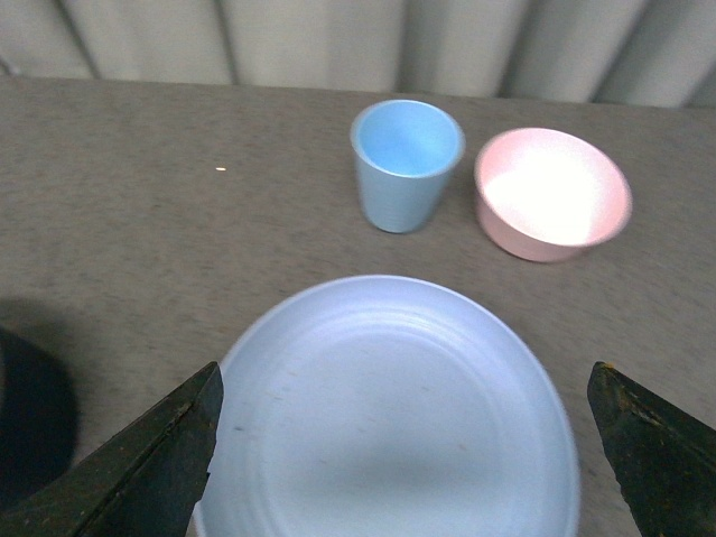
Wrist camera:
Is the surface at column 342, row 211 out past 35 inches from the camera? True or false?
False.
which of the surface at column 492, row 165 and the surface at column 268, row 466 does the camera see from farther away
The surface at column 492, row 165, it's more distant.
I need to know which is nearer the camera, the surface at column 29, row 86 or the surface at column 226, row 448.
The surface at column 226, row 448.
From the camera's point of view, is the surface at column 96, row 114 more than 40 inches away? True or false?
False.
At what distance from the camera does the surface at column 344, row 206 appear, in inches?
15.1 inches or so.
